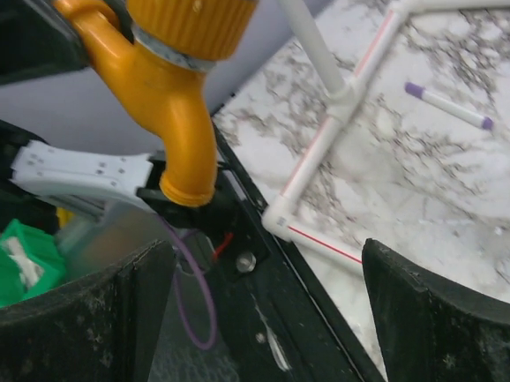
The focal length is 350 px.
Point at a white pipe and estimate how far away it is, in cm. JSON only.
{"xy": [301, 21], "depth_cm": 36.2}
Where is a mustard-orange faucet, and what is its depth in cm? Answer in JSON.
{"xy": [187, 30], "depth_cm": 9.8}
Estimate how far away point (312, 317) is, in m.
0.395
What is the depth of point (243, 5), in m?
0.100
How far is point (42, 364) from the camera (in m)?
0.069
